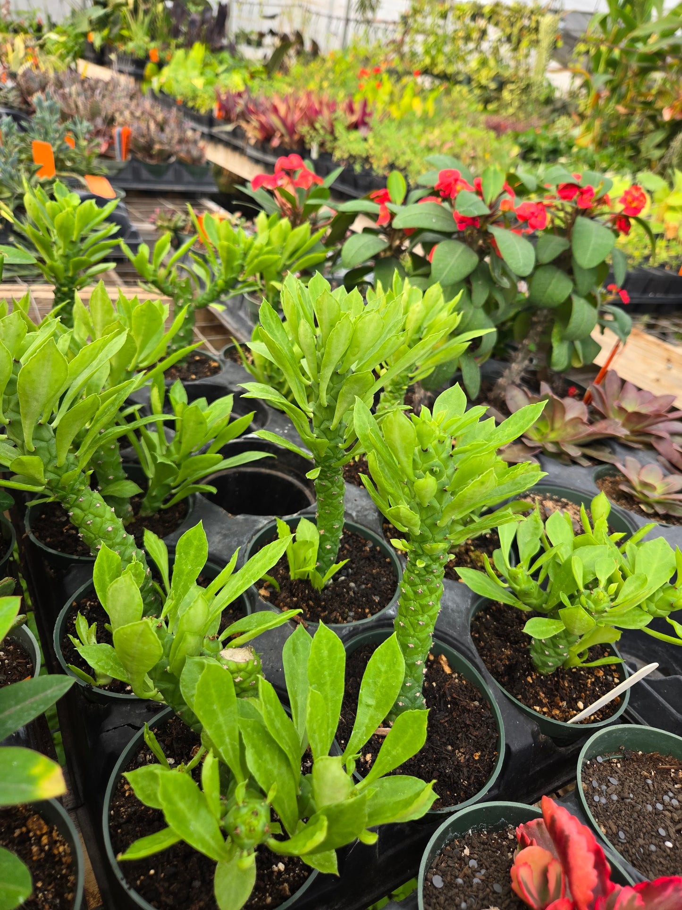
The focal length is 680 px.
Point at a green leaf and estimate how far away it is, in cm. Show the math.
Location: (324, 688)
Endpoints: (315, 759), (323, 623)
Apparent size = √((323 − 315)² + (759 − 623)²) = 136 px
Real size ≈ 6.2 cm
Depth = focal length × real size / apparent size = 680 × 6.2 / 136 = 31.0 cm
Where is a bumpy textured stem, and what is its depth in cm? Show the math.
Location: (329, 482)
Endpoints: (325, 572), (329, 382)
Apparent size = √((329 − 325)² + (572 − 382)²) = 190 px
Real size ≈ 12.5 cm
Depth = focal length × real size / apparent size = 680 × 12.5 / 190 = 44.7 cm
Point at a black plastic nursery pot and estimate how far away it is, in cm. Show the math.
Location: (472, 678)
Endpoints: (390, 629), (490, 787)
Apparent size = √((490 − 390)² + (787 − 629)²) = 187 px
Real size ≈ 12.8 cm
Depth = focal length × real size / apparent size = 680 × 12.8 / 187 = 46.5 cm
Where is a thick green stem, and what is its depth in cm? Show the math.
Location: (416, 622)
Endpoints: (408, 709), (422, 545)
Apparent size = √((422 − 408)² + (709 − 545)²) = 165 px
Real size ≈ 9.2 cm
Depth = focal length × real size / apparent size = 680 × 9.2 / 165 = 37.9 cm
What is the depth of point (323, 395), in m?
0.408
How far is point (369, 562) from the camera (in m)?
0.542
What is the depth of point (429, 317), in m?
0.534
